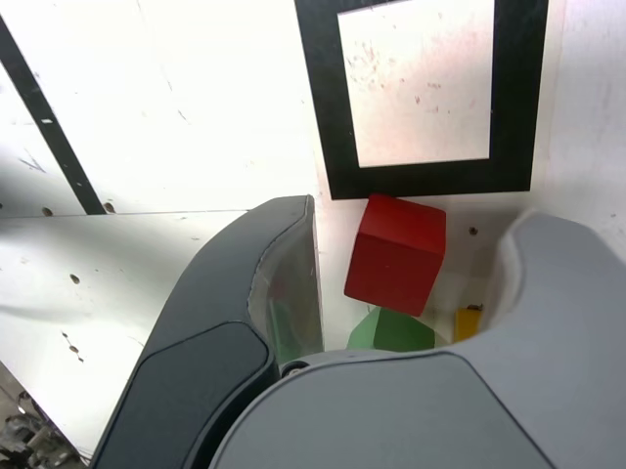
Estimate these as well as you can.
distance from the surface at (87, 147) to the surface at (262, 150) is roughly 0.123 m
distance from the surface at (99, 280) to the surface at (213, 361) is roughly 0.298 m
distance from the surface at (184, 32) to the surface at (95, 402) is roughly 0.450 m
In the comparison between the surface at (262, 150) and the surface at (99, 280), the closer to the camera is the surface at (262, 150).
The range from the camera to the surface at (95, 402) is 0.457 m.
